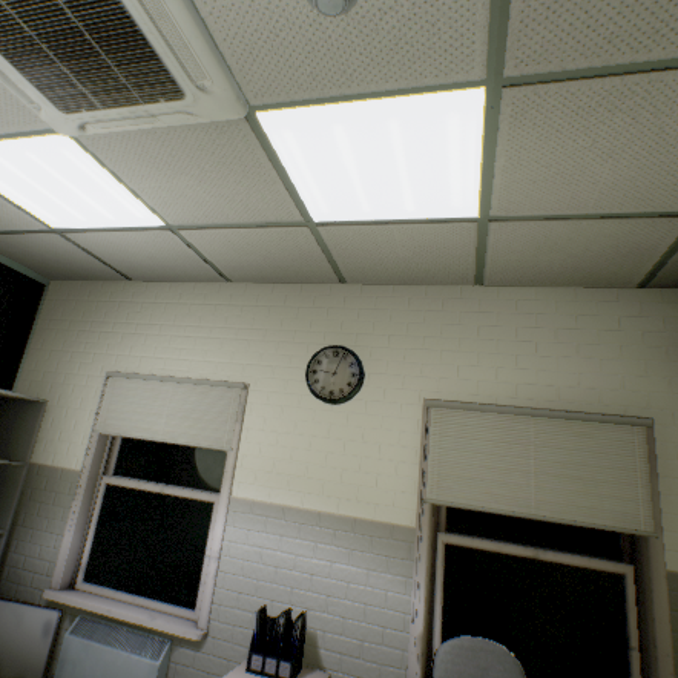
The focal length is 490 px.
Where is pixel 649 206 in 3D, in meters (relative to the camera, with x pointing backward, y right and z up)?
(-2.48, 1.50, 0.66)

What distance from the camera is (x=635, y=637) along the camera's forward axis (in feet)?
9.95

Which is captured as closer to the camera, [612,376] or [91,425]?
[612,376]

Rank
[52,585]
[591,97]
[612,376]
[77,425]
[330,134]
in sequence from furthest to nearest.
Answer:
[77,425] > [52,585] > [612,376] > [330,134] > [591,97]

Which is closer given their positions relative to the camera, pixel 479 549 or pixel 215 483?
pixel 479 549

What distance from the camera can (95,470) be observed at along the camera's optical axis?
4.00 m

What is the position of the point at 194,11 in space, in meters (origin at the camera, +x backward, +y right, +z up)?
(-1.57, -0.50, 1.12)

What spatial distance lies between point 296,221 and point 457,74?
140 centimetres

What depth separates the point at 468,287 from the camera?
146 inches

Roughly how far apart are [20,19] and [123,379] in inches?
117

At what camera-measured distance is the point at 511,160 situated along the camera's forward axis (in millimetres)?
2227

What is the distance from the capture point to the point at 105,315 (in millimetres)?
4378

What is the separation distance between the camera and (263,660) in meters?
2.98

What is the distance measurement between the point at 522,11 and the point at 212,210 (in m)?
1.98

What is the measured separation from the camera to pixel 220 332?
13.3ft

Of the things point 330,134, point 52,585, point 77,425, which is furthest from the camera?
point 77,425

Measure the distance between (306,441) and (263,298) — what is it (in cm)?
123

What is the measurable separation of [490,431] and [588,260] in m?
1.23

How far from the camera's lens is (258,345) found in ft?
12.9

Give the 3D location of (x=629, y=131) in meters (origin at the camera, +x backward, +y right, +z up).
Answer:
(-1.99, 1.14, 0.83)

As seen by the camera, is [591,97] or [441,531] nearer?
[591,97]

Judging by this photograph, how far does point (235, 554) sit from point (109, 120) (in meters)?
2.90

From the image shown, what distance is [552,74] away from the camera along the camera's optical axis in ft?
5.79
